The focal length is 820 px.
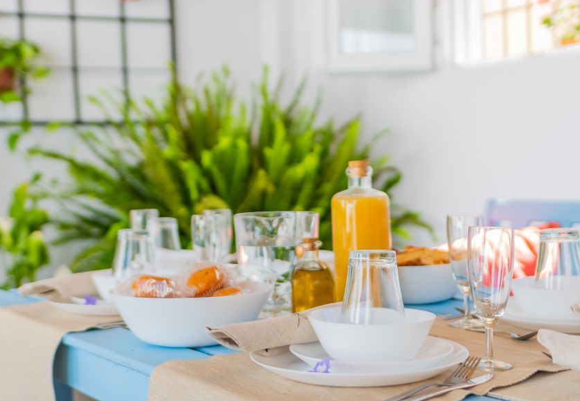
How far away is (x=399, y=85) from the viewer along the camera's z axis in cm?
358

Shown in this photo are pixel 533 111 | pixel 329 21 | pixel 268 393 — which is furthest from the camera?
pixel 329 21

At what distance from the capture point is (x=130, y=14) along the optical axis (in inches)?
153

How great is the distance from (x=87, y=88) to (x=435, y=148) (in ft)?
5.28

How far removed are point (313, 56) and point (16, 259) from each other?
1622mm

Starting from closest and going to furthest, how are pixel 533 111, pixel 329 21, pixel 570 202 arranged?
pixel 570 202, pixel 533 111, pixel 329 21

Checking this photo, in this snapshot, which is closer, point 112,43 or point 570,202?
point 570,202

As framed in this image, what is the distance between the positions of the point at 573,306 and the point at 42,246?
2765 mm

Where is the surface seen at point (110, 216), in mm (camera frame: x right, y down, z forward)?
(-800, 68, 3738)

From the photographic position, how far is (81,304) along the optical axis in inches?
57.9

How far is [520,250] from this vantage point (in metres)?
1.71

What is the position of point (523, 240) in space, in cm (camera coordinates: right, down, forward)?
(50, 9, 173)

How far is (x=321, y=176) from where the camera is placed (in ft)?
11.6

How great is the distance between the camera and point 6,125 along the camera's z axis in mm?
3615

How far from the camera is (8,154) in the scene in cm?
366

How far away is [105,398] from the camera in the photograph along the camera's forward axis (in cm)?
123

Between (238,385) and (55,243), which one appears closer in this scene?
(238,385)

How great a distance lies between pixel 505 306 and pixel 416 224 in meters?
2.54

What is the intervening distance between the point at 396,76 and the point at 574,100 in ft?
3.17

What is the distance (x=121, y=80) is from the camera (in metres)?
3.89

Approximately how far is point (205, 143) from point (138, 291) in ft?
7.91

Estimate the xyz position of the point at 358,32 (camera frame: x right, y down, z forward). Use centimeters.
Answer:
(29, -72, 347)

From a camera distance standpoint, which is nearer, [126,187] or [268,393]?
[268,393]
